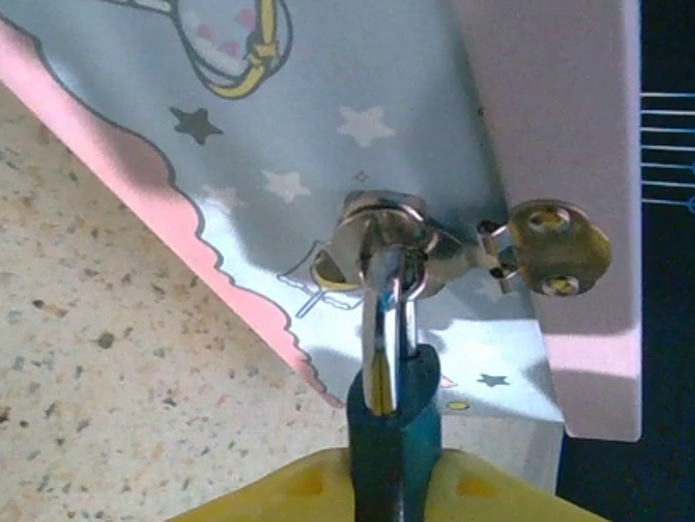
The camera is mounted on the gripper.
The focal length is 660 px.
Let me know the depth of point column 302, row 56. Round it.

About 0.07 meters.

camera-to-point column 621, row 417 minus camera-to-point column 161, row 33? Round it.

About 0.05 meters.

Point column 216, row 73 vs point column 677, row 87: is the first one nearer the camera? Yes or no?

Yes.

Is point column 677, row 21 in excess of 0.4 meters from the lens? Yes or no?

Yes.

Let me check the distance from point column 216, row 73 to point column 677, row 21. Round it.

About 0.72 meters.

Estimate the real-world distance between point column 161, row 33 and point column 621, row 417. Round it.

About 0.11 meters.

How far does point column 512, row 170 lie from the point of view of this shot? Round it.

About 0.07 meters.

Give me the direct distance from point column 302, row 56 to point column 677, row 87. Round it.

About 0.69 meters.

